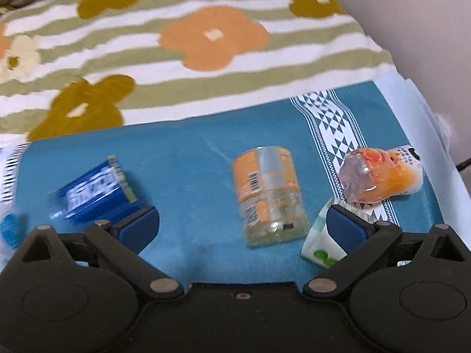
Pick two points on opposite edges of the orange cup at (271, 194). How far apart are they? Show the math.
Actual size ≈ 5.6 cm
Opposite edges: (237, 201), (299, 189)
Size in the image = √((299 - 237)² + (201 - 189)²) = 63 px
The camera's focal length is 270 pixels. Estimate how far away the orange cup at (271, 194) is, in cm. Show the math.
Depth = focal length × actual size / size in the image = 270 × 5.6 / 63 = 24.0 cm
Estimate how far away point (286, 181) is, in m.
0.229
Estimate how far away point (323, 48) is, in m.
0.665
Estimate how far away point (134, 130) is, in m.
0.320
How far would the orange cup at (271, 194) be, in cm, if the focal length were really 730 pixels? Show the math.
Depth = focal length × actual size / size in the image = 730 × 5.6 / 63 = 64.9 cm
